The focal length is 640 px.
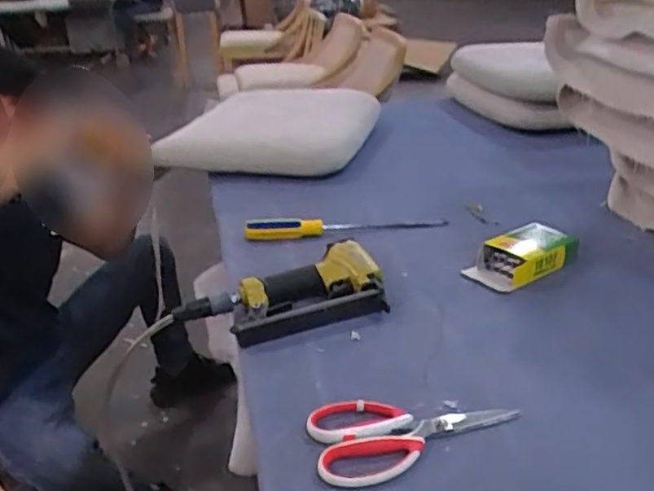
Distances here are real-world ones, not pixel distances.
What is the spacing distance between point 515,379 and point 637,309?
20.5cm

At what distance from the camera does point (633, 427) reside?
1.916 ft

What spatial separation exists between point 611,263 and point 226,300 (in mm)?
522

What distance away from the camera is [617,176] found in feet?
3.36

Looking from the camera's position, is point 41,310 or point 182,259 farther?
point 182,259

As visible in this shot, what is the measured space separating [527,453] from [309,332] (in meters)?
0.28

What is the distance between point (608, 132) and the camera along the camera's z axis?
1013 mm

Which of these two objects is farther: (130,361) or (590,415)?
(130,361)

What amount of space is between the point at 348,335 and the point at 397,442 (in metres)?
0.19

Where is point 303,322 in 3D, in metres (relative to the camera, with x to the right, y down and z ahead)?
(-0.028, 0.090, 0.753)

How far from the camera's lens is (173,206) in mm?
1483

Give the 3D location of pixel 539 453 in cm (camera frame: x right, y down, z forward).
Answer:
(19.2, 18.8, 57.4)

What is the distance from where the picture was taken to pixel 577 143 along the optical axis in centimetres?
135.4

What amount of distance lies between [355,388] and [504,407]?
0.15 metres

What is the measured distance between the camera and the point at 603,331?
2.286ft

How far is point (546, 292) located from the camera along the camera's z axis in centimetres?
80.9

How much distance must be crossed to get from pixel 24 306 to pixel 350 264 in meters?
0.92

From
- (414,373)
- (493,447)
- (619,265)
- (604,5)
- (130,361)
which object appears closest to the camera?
(493,447)

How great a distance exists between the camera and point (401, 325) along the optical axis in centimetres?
76.5

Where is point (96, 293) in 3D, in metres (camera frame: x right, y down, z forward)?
(-0.610, 0.127, 1.691)

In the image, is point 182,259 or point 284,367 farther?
point 182,259

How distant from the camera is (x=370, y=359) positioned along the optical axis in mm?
708

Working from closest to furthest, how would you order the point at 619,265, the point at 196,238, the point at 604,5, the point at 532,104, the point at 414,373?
1. the point at 414,373
2. the point at 619,265
3. the point at 604,5
4. the point at 532,104
5. the point at 196,238
